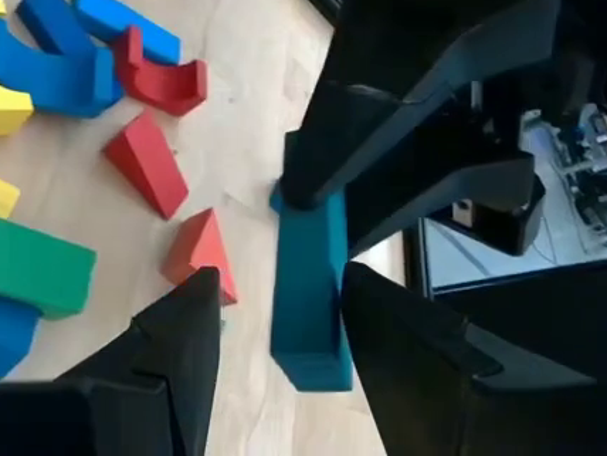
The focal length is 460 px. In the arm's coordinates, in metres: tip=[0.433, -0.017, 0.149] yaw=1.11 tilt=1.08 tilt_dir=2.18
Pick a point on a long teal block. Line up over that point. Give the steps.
Long teal block: at (311, 351)
Where the gripper would land: (283, 280)
Offset right in the image ≈ 0.002 m
Offset up in the image ≈ -0.017 m
Image right, in the arm's axes = (cos(yaw), sin(yaw)) = (cos(1.11), sin(1.11)) = (0.445, 0.896)
Image up, in the arm's axes = (-sin(yaw), cos(yaw)) = (-0.896, 0.445)
Move = offset right × image right + offset up × image up = 0.002 × (0.445, 0.896) + (-0.017) × (-0.896, 0.445) = (0.016, -0.006) m
Target = tip + move = (0.433, -0.017) + (0.016, -0.006) = (0.449, -0.023) m
Length of the move = √(0.016² + (-0.006)²) = 0.017 m
Lined up before the move (within 0.02 m)? 0.017 < 0.02, so yes
